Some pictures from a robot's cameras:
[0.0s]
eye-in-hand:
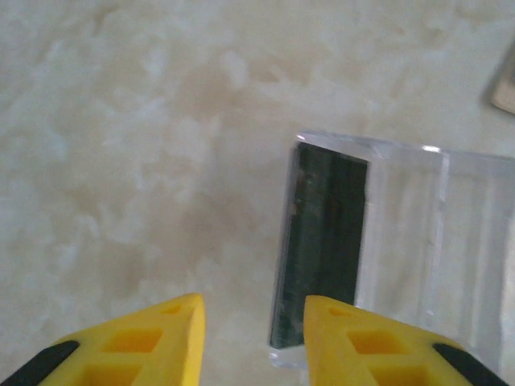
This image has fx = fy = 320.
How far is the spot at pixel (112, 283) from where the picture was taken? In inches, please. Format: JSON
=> {"answer_in": 8.4}
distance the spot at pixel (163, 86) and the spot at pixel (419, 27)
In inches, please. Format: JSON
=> {"answer_in": 6.6}
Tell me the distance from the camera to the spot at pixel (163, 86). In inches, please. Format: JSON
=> {"answer_in": 8.5}
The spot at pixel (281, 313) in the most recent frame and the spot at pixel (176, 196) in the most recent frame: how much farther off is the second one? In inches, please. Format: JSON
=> {"answer_in": 3.1}
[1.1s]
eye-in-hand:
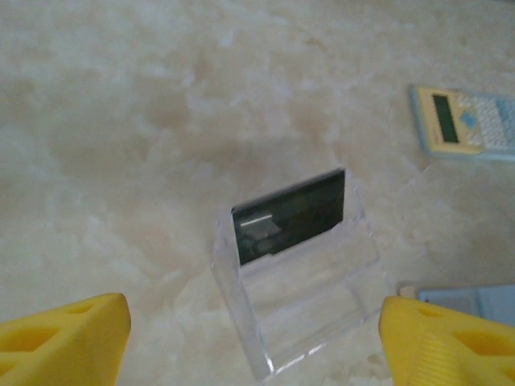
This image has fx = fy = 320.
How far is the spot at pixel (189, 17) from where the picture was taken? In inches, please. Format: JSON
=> {"answer_in": 11.9}
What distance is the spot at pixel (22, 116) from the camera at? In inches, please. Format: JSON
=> {"answer_in": 9.2}
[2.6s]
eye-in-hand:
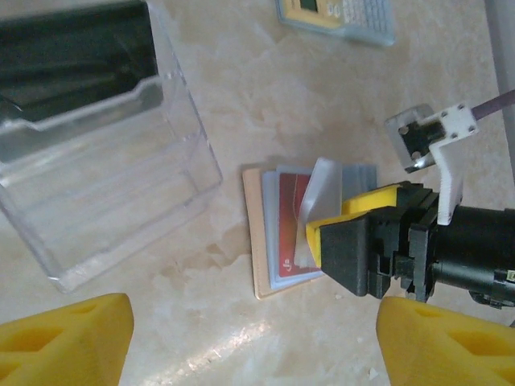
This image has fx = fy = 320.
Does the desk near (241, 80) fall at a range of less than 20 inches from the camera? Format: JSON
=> {"answer": true}
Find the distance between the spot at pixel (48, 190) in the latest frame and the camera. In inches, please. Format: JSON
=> {"answer_in": 7.1}
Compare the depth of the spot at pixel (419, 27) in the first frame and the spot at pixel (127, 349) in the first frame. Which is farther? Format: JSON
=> {"answer": "spot at pixel (419, 27) in the first frame"}
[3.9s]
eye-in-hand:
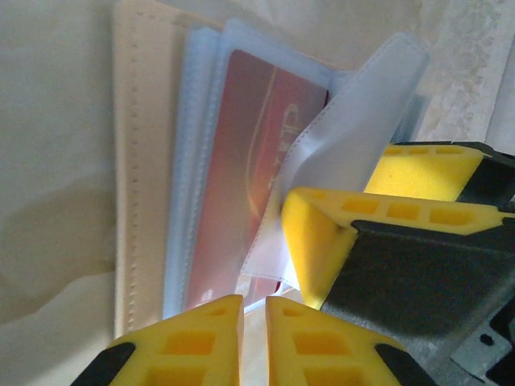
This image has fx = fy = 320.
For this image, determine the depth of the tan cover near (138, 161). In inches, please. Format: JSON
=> {"answer_in": 3.1}
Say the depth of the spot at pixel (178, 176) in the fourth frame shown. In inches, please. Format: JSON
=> {"answer_in": 3.3}
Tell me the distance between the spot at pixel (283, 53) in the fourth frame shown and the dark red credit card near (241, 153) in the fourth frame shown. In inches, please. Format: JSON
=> {"answer_in": 1.4}
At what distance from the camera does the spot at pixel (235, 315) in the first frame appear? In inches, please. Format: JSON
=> {"answer_in": 7.9}
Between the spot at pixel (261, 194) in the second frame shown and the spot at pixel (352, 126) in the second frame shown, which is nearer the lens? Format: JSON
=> {"answer": "spot at pixel (261, 194) in the second frame shown"}
